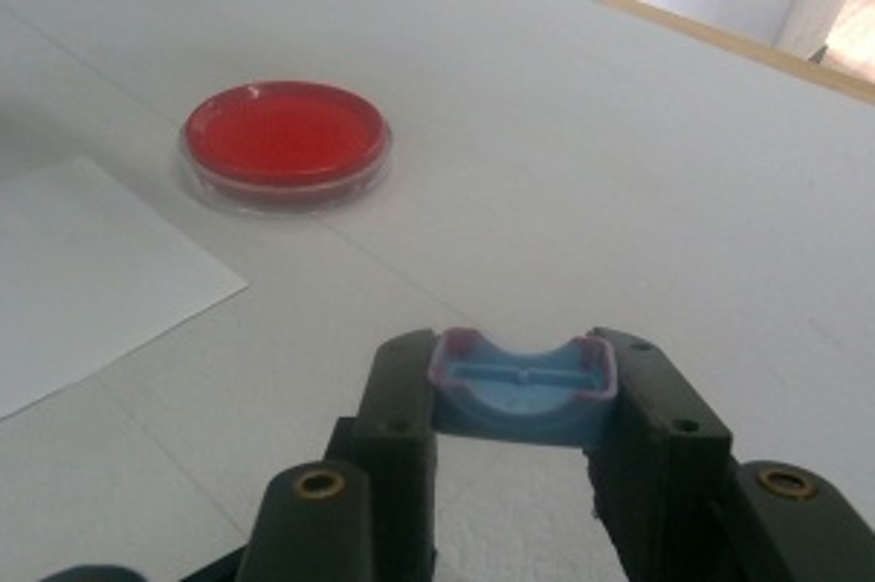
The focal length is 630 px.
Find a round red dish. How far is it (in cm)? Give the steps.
Pixel: (285, 137)
Endpoints: (187, 146), (389, 137)
Apparent size = √((389 − 187)² + (146 − 137)²) = 202 px
Real size ≈ 7.4 cm
Depth = focal length × real size / apparent size = 630 × 7.4 / 202 = 23.1 cm
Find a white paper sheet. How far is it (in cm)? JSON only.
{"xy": [15, 282], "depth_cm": 19.2}
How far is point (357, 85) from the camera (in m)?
0.30
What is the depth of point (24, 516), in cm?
14.1
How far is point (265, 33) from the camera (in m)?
0.34
